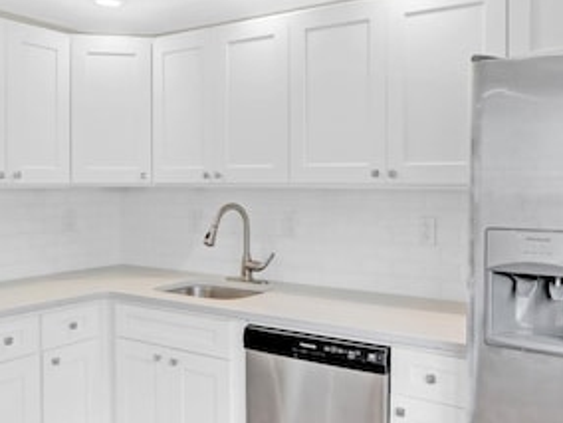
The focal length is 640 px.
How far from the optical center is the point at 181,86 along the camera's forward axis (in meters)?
3.35

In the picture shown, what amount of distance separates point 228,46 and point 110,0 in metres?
0.61

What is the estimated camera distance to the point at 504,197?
1.85 metres

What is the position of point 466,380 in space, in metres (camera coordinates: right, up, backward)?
(0.59, -0.53, -2.06)

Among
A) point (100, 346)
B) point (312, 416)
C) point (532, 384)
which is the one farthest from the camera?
point (100, 346)

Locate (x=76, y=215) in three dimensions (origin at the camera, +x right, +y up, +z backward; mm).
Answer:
(-1204, -17, -3814)

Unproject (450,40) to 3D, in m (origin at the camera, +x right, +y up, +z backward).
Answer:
(0.67, 0.67, -2.48)

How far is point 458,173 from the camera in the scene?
8.15 feet

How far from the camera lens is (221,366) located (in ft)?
9.09

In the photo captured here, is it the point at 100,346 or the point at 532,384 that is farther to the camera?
the point at 100,346

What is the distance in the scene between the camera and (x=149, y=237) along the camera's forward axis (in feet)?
13.1

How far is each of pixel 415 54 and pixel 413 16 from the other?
0.51 ft

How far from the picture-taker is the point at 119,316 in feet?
10.3

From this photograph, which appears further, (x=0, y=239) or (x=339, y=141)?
(x=0, y=239)

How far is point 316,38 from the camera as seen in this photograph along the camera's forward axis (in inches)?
112

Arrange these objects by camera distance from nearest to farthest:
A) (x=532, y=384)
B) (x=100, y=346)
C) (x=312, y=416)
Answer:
(x=532, y=384), (x=312, y=416), (x=100, y=346)

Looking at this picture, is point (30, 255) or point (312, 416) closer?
point (312, 416)

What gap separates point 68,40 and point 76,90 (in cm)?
26

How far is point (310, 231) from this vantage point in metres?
3.33

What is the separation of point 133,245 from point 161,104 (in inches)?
41.1

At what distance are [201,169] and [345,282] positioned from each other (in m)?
0.93

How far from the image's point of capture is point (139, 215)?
159 inches

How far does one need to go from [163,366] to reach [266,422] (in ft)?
1.96
